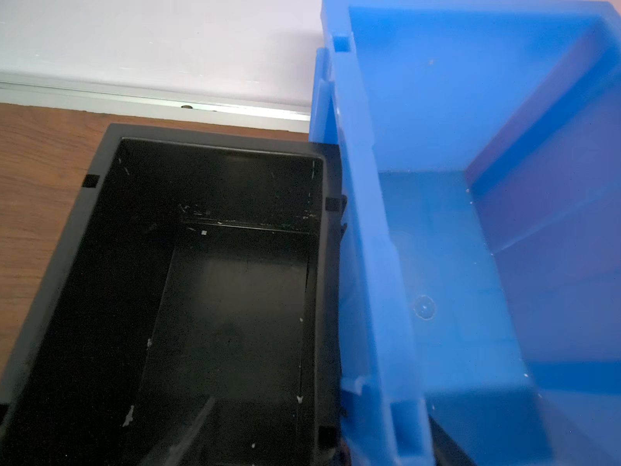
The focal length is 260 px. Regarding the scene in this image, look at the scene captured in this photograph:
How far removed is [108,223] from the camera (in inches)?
4.90

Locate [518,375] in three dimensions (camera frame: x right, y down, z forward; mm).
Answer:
(145, 93, 179)

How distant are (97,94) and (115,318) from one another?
22.0 cm

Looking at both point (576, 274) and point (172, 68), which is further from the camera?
point (172, 68)

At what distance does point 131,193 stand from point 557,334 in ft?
0.877

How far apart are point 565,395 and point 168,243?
273 mm

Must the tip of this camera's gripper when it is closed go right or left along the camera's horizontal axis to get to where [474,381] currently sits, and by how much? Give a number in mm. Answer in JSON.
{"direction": "right", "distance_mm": 114}

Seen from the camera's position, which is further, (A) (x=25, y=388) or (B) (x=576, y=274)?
(B) (x=576, y=274)

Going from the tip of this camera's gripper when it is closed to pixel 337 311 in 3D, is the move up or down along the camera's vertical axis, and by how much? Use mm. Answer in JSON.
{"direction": "up", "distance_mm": 26}

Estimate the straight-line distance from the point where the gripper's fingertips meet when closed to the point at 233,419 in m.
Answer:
0.083

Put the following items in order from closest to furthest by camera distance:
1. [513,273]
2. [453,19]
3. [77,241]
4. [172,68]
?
[77,241] → [453,19] → [513,273] → [172,68]

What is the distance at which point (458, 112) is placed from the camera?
0.196 meters

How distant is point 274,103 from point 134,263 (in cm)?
18.8

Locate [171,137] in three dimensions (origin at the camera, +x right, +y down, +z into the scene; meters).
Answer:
(-0.072, -0.045, 0.137)

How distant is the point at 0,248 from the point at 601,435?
0.395m

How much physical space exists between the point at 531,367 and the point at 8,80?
0.484m

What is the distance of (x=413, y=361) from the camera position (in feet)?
0.233

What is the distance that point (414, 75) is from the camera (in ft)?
0.557

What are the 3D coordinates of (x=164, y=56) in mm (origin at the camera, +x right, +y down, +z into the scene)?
(-132, -147, 243)

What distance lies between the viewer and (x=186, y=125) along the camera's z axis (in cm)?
24.3

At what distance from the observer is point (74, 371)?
0.105 metres

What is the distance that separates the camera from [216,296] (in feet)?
0.580

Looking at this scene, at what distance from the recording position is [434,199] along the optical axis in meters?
0.235

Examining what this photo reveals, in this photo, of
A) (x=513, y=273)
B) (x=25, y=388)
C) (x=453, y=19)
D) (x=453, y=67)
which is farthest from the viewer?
(x=513, y=273)

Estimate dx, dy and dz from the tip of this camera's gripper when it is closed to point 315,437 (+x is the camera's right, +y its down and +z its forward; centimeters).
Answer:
(0.4, 1.3, 0.1)

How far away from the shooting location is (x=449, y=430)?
15.9cm

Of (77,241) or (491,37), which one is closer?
(77,241)
